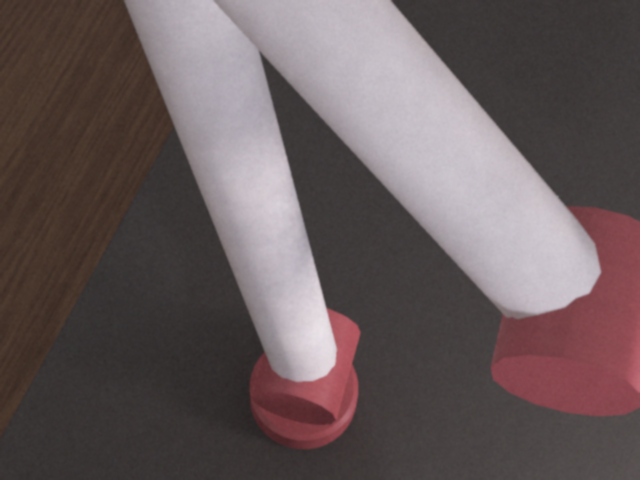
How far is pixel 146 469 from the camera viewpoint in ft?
3.459

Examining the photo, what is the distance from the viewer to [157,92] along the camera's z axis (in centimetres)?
213.5

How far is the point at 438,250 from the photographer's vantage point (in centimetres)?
114.4

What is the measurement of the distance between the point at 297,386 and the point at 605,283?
1.423ft

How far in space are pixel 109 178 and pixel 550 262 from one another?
62.46 inches

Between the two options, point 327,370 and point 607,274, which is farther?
point 327,370

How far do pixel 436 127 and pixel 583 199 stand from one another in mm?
684

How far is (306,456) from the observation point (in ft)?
3.489

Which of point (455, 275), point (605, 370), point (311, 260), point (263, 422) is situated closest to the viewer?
point (605, 370)

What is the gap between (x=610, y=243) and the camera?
1.857 ft

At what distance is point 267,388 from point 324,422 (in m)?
0.063

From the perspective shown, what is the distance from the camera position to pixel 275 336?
2.892 ft

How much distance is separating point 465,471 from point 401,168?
591mm

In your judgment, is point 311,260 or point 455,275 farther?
point 455,275

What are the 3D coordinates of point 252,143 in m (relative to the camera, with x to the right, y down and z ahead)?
(-0.035, -0.049, 0.656)

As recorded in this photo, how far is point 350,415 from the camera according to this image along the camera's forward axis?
3.435 ft

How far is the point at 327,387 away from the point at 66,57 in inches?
52.48

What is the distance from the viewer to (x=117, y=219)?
6.688 ft

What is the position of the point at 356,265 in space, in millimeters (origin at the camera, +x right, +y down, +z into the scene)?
(32, 23, 1135)

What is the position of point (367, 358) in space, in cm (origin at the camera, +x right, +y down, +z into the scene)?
(4.1, 10.2, 110.0)

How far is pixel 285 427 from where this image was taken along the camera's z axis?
1.037 m

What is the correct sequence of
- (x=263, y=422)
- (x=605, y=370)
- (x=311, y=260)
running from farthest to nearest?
(x=263, y=422) > (x=311, y=260) > (x=605, y=370)
